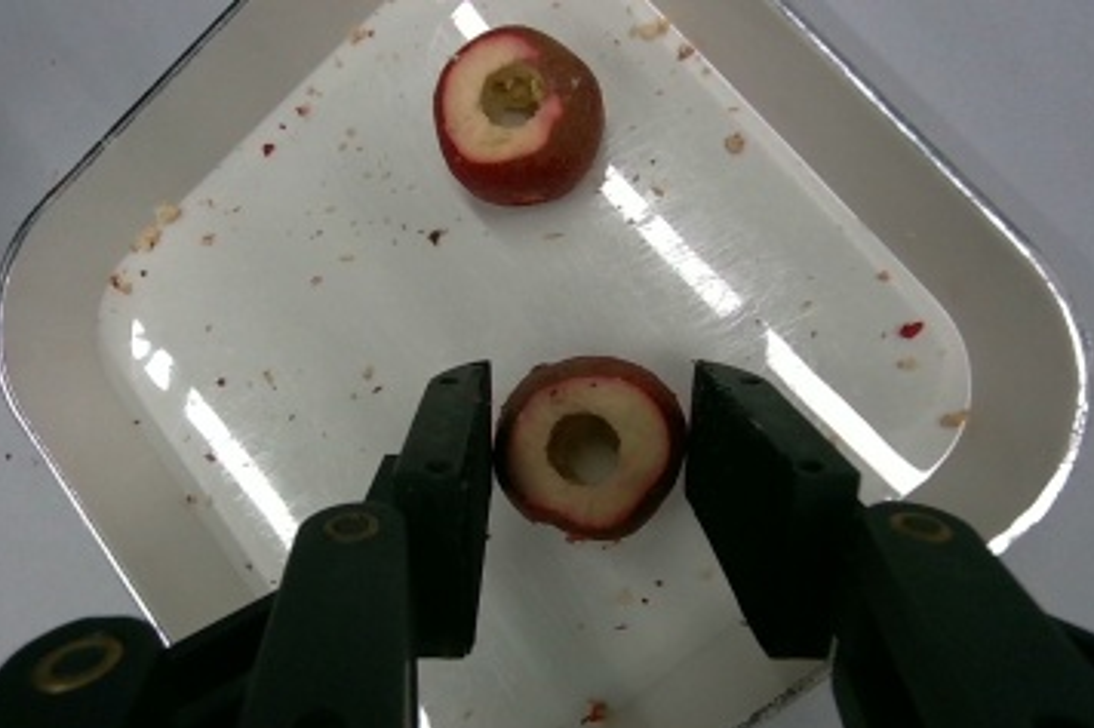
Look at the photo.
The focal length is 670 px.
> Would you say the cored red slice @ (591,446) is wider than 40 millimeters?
no
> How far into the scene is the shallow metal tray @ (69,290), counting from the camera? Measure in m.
That's 0.137 meters.
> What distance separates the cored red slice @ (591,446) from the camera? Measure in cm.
Approximately 8.8 centimeters.
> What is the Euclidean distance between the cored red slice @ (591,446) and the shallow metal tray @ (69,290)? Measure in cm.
~11.8 centimeters
